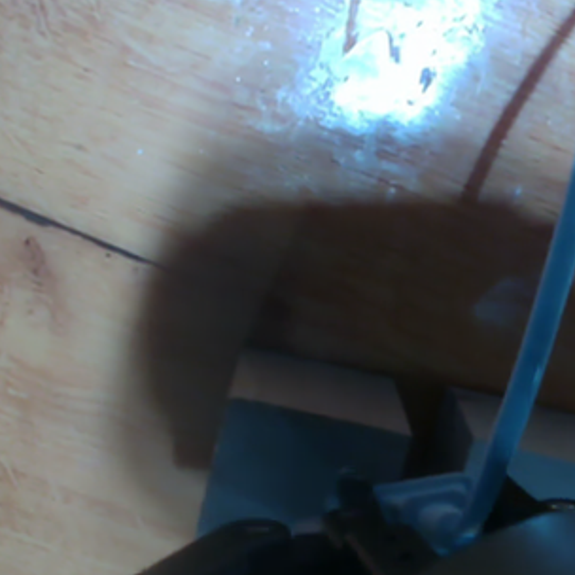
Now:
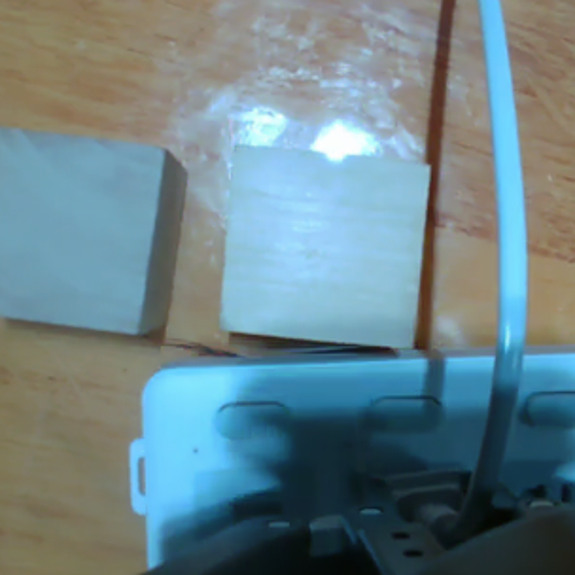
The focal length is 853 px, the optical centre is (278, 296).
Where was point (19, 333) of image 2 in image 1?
hidden
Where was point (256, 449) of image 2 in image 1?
out of view
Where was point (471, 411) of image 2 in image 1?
out of view
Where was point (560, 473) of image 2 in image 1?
out of view
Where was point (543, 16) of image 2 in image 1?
out of view
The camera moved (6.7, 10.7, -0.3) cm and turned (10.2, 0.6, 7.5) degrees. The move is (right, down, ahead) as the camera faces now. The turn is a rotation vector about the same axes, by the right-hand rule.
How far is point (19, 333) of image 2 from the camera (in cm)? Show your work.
Same point in image 1: hidden, so can't triangulate
Depth by eye ≈ 26.7 cm
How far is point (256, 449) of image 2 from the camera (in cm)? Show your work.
Same point in image 1: out of view, so can't triangulate
Depth by eye ≈ 19.4 cm
